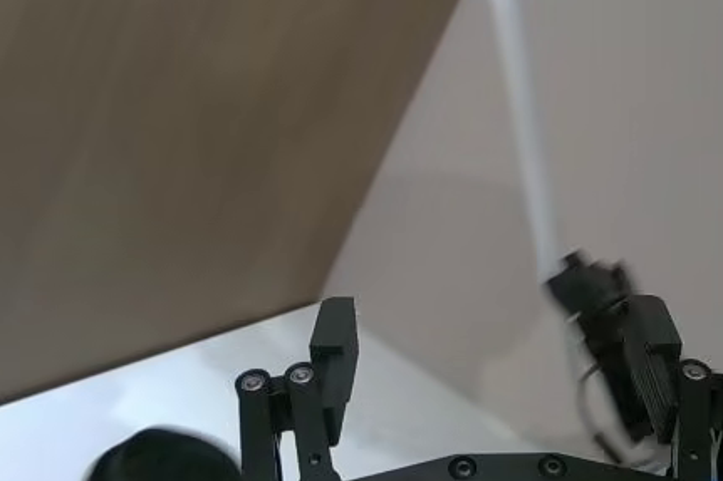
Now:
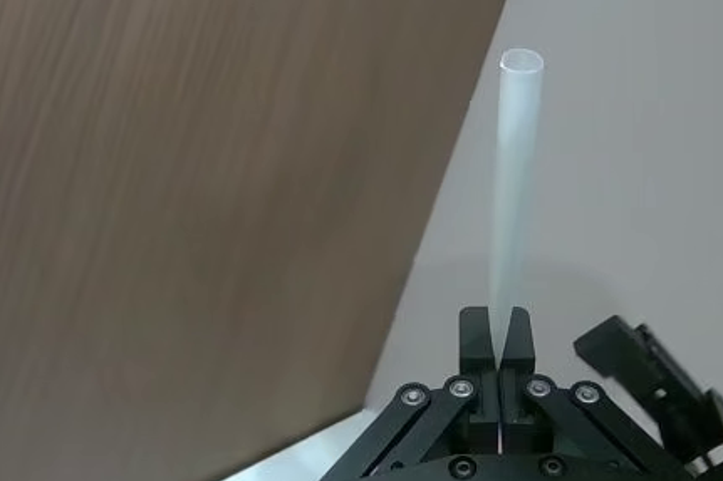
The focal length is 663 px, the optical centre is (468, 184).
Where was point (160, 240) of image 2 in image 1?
[168, 117]
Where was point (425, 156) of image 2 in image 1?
[398, 75]
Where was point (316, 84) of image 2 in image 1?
out of view
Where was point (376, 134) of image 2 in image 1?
[358, 48]
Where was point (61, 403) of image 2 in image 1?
[73, 249]
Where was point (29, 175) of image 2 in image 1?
[72, 43]
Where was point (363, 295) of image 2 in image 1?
[329, 196]
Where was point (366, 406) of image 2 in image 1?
[321, 299]
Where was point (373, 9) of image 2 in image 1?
out of view
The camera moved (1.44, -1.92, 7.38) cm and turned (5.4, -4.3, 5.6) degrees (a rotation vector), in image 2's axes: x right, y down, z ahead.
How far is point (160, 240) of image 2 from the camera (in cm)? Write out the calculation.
Match in image 1: (168, 117)
Lens distortion: small
With the camera's turn undone = (168, 117) rotated by (-5.4, 4.3, -5.6) degrees = (225, 207)
Shift in x = 225 − 160 = 65 px
Pixels from centre = 225 − 468 = -243 px
Depth = (focal length × move right − pixels from centre × move ahead) ÷ shift = (663 × 1.44 − (-243) × 7.38) ÷ 65 = (954.72 − (-1793.34)) ÷ 65 = 2748.06 ÷ 65 = 42.3 cm
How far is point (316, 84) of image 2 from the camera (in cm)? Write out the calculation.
Match in image 1: out of view, so can't triangulate
Depth by eye ≈ 49.8 cm
